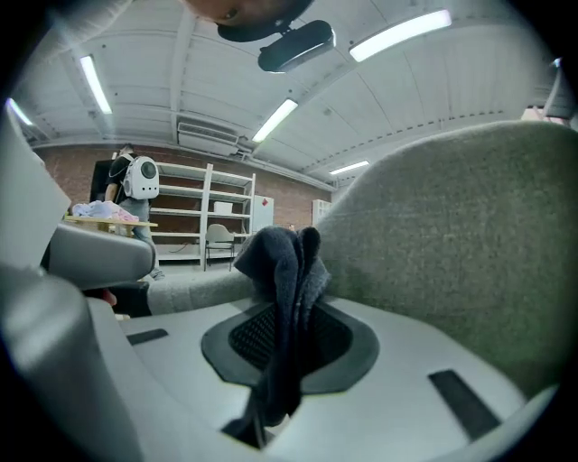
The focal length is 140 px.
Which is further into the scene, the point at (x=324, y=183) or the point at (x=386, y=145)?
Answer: point at (x=324, y=183)
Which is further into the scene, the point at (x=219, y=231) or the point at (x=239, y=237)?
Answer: point at (x=239, y=237)
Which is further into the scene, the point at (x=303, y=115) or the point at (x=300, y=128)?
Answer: point at (x=300, y=128)
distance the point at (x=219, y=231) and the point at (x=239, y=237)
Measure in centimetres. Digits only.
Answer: 136
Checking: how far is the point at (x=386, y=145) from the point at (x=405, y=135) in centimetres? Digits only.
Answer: 51
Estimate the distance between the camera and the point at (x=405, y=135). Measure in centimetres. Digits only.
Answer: 213
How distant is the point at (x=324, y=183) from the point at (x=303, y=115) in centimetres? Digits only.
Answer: 307
